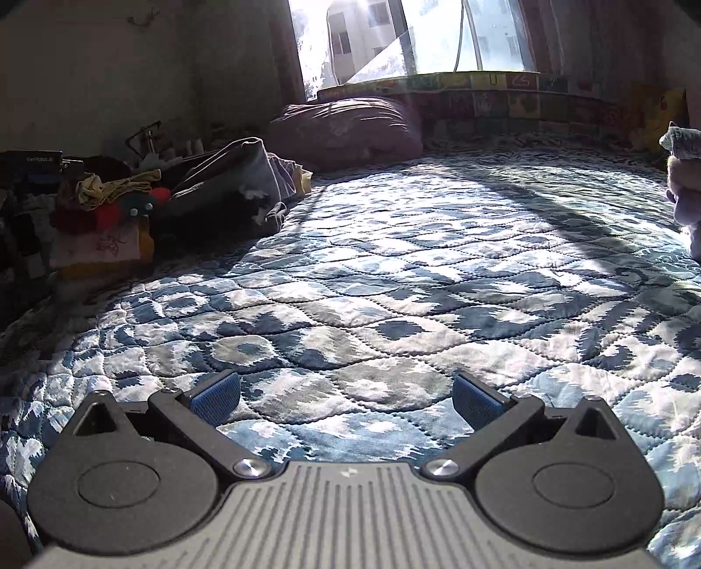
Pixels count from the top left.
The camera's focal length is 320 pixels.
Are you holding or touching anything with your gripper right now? No, my gripper is open with nothing between its fingers.
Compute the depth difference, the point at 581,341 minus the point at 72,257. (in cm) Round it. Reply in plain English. -19 cm, approximately.
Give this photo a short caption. Sunlit bed seen past an open gripper
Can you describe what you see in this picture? My open gripper is in front of a bed with a quilted, patterned cover lit by sunlight from a window, with a pile of clothes and other items on the left and a plush-looking object at the right edge.
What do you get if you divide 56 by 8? Dividing 56 by 8 gives 7.
